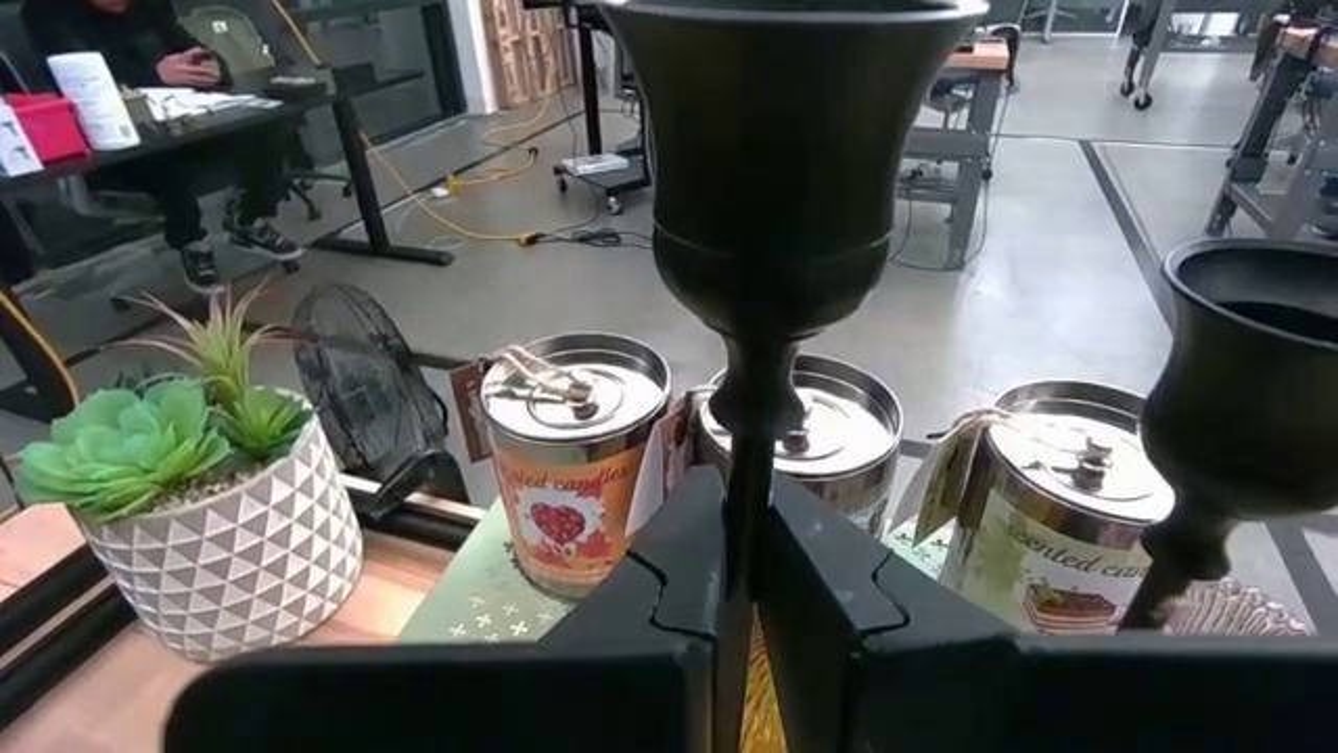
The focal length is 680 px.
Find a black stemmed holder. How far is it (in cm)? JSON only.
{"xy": [1242, 400], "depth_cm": 7.9}
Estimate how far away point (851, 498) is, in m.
0.234
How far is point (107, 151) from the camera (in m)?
1.826
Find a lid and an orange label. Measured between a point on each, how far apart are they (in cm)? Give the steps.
Lid: pixel (596, 394), depth ~ 27.3 cm
Orange label: pixel (569, 500), depth ~ 25.9 cm
Gap across the image ~ 4.1 cm
Depth gap = 27.3 - 25.9 = 1.4 cm
Total distance = sqrt(gap across the image**2 + depth gap**2) = sqrt(4.1**2 + 1.4**2) = 4.3 cm
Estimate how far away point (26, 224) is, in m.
2.451
